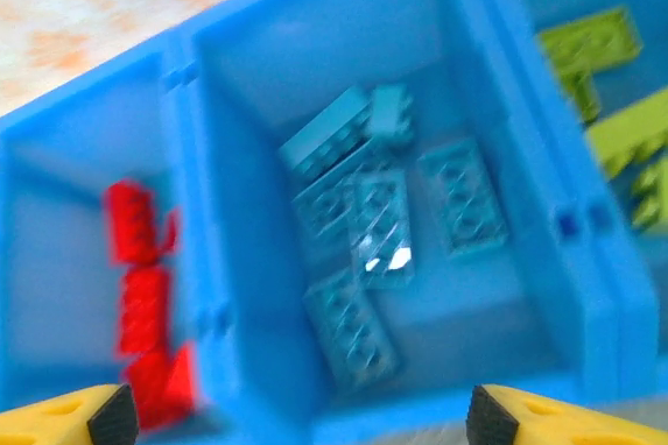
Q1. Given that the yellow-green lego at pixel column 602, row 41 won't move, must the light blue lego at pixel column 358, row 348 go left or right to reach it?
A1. Right.

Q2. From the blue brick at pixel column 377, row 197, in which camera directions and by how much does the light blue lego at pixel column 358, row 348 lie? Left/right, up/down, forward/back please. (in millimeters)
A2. Left by 11 millimeters, down by 89 millimeters and back by 1 millimeter.

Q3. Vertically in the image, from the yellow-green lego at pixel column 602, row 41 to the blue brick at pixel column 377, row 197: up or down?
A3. Down.

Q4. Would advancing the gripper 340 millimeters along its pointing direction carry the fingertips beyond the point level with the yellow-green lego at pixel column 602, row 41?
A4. Yes.

